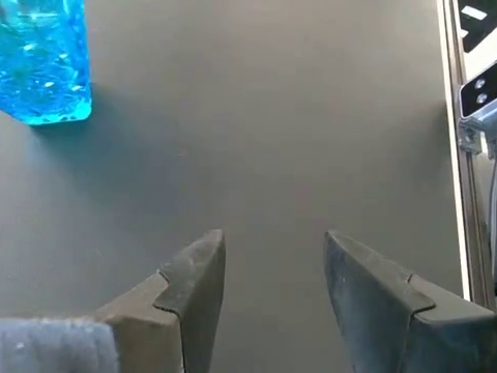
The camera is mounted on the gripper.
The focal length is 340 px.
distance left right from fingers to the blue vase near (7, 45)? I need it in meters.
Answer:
Roughly 0.118 m to the left for the blue vase near (7, 45).
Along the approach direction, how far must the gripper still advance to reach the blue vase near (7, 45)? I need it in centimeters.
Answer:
6.5 cm or so.
